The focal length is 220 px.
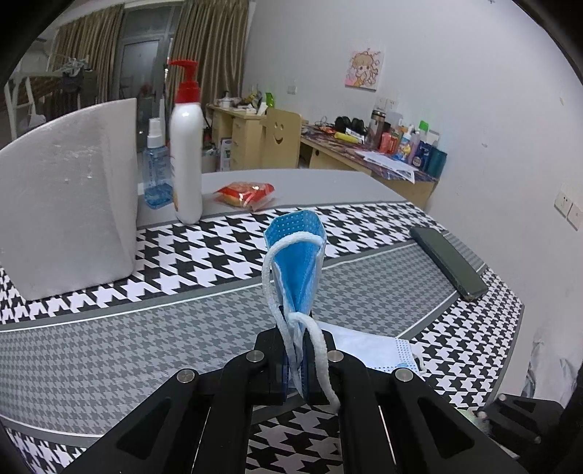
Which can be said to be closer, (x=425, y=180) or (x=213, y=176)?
(x=213, y=176)

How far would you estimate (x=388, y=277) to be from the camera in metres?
0.247

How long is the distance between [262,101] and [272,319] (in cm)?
285.8

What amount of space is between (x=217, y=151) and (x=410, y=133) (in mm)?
1974

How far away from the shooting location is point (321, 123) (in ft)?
4.595

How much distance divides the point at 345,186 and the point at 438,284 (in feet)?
0.947

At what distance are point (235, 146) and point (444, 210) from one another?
1.684m

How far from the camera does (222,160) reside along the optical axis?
7.451 feet

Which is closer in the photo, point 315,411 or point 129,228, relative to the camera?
point 315,411

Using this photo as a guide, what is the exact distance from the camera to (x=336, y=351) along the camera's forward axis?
0.082m

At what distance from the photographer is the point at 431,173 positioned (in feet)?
2.984

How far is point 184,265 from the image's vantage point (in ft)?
0.676

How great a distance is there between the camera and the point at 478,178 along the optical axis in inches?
29.19

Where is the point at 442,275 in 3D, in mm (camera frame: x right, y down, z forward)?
(215, 30, 272)

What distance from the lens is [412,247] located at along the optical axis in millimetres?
315

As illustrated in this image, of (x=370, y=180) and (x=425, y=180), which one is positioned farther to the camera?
(x=425, y=180)

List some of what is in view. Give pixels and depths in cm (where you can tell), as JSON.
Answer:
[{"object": "white pump bottle", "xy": [187, 152], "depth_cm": 20.3}, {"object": "blue spray bottle", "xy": [157, 171], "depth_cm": 25.2}, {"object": "blue face mask", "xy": [297, 263]}, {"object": "red snack packet", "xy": [243, 193], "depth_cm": 30.0}, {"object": "dark phone", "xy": [447, 263], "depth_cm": 27.5}, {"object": "houndstooth cloth", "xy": [204, 263], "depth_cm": 21.5}]

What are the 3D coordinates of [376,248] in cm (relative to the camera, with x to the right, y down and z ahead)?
(11.3, -0.7, 28.9)
